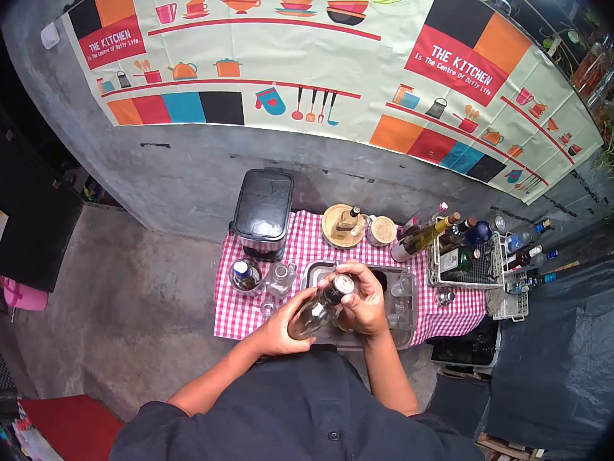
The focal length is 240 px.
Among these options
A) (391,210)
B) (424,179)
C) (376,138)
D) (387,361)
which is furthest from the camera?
(391,210)

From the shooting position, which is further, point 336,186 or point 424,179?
point 336,186

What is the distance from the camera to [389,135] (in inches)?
20.28

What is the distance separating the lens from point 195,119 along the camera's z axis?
0.51 m

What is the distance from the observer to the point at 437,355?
4.120ft

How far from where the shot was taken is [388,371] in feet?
1.08

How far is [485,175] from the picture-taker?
546 mm

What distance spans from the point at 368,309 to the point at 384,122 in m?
0.40

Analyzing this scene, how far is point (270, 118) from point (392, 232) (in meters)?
0.56

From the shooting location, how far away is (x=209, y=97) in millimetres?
450

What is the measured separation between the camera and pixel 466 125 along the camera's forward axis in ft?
1.37

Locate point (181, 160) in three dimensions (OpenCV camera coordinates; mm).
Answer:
(-417, -233, 686)

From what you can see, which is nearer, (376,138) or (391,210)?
(376,138)

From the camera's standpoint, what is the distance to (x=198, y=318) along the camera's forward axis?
122.8 cm

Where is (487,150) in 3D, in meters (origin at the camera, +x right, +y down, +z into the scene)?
(0.483, -0.211, 0.466)

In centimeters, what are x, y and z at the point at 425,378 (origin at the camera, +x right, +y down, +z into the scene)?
(86.0, 105.1, 129.3)

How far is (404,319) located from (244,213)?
2.145 ft

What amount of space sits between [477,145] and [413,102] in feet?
0.75

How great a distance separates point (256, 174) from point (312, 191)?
0.24 m

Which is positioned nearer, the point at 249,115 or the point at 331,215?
the point at 249,115

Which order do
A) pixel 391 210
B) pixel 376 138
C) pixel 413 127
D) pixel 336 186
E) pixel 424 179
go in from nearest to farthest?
pixel 413 127 < pixel 376 138 < pixel 424 179 < pixel 336 186 < pixel 391 210

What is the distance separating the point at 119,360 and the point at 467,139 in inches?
83.93

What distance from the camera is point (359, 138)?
0.54m
